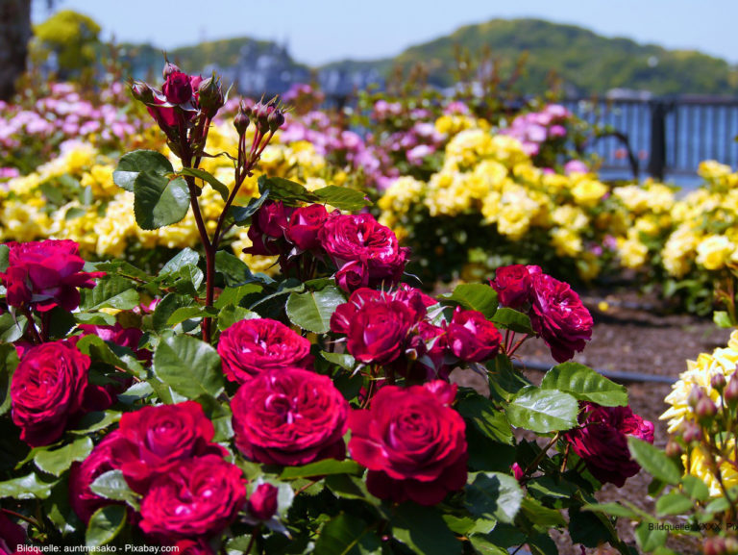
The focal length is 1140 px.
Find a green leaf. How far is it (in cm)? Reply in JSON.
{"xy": [584, 385], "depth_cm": 79.2}
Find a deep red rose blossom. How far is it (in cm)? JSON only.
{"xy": [410, 443], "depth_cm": 68.2}
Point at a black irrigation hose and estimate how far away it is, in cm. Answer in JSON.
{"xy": [606, 373], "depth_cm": 155.6}
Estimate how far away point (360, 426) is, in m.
0.695
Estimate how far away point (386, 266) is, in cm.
79.0
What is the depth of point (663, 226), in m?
2.079
